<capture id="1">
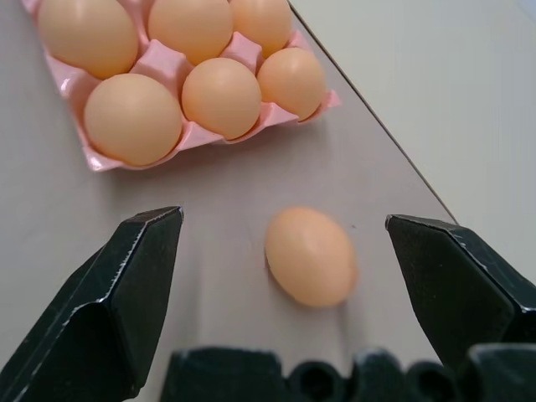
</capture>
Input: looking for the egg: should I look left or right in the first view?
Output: left
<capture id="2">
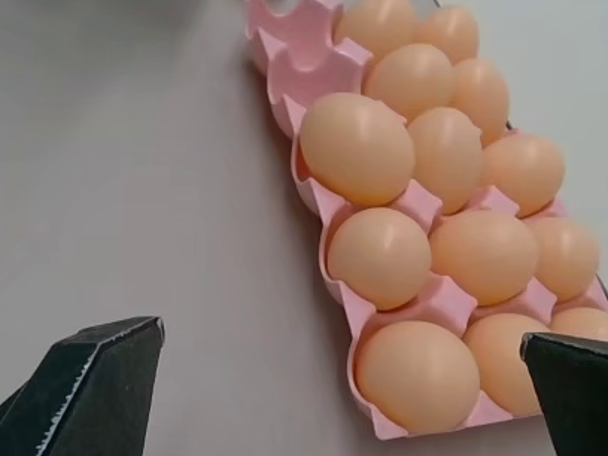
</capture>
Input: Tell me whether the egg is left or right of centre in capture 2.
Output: right
